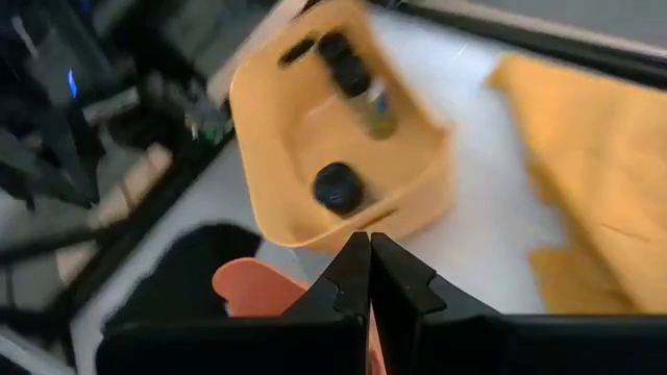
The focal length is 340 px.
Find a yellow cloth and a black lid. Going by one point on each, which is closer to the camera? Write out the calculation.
Yellow cloth: pixel (591, 118), depth ≈ 30.0 cm
Black lid: pixel (350, 72), depth ≈ 35.9 cm
Comparison: 30.0 < 35.9
Closer to the camera: yellow cloth
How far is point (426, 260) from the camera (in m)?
0.345
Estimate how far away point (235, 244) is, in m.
0.462
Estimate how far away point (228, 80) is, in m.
0.656
